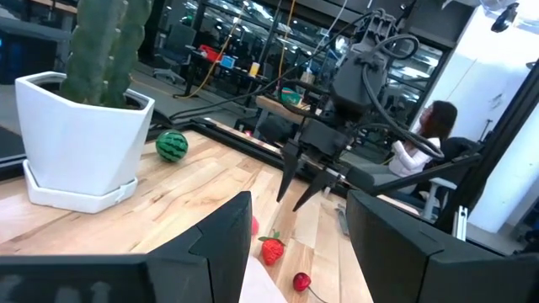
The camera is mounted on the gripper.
With fingers that open to 30 millimetres, is the green striped ball narrow enough for the gripper to close around it?
no
Which 3D move takes the red fruit at (301, 280) to the green striped ball at (171, 143), stated as camera left/right, up/down and forward/back distances? I need it in mm.
235 millimetres to the left, 185 millimetres up, 177 millimetres forward
Toward which side of the frame must the strawberry at (272, 245) be moved to get to the green striped ball? Say left or right.
left
Down or up in the picture: which way must the green striped ball go to end up at the strawberry at (272, 245)?
down
